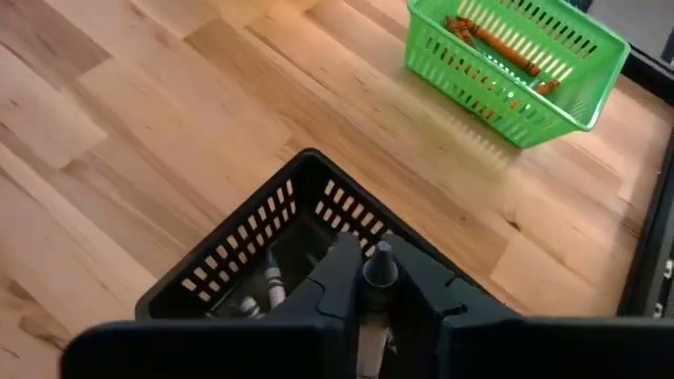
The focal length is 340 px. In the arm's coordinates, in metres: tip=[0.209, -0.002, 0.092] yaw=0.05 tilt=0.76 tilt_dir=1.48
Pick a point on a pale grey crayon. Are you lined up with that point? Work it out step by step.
Pale grey crayon: at (376, 262)
Going straight down, the gripper lands at: (335, 287)
Offset right in the image ~ -0.006 m, ignoring height (the point only appears right of the landing spot because of the viewpoint)
Offset up in the image ~ -0.010 m, ignoring height (the point only appears above the landing spot because of the viewpoint)
Image right, in the arm's axes = (cos(yaw), sin(yaw)) = (cos(0.05), sin(0.05)) = (0.999, 0.050)
Image up, in the arm's axes = (-sin(yaw), cos(yaw)) = (-0.050, 0.999)
Move = offset right * image right + offset up * image up = -0.006 * (0.999, 0.050) + (-0.010) * (-0.050, 0.999) = (-0.005, -0.010) m
New position = tip + move = (0.209, -0.002) + (-0.005, -0.010) = (0.204, -0.012) m
Length of the move = sqrt((-0.005)**2 + (-0.010)**2) = 0.011 m
Lined up (within 0.02 m)? 0.011 < 0.02, so yes
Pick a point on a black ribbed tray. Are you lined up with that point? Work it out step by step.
Black ribbed tray: at (228, 262)
Going straight down, the gripper lands at: (335, 287)
Offset right in the image ~ -0.060 m
Offset up in the image ~ 0.008 m
Image right, in the arm's axes = (cos(yaw), sin(yaw)) = (cos(0.05), sin(0.05)) = (0.999, 0.050)
Image up, in the arm's axes = (-sin(yaw), cos(yaw)) = (-0.050, 0.999)
Move = offset right * image right + offset up * image up = -0.060 * (0.999, 0.050) + 0.008 * (-0.050, 0.999) = (-0.060, 0.005) m
New position = tip + move = (0.209, -0.002) + (-0.060, 0.005) = (0.149, 0.003) m
Length of the move = sqrt((-0.060)**2 + 0.005**2) = 0.060 m
Lined up (within 0.02 m)? 0.060 >= 0.02, so no
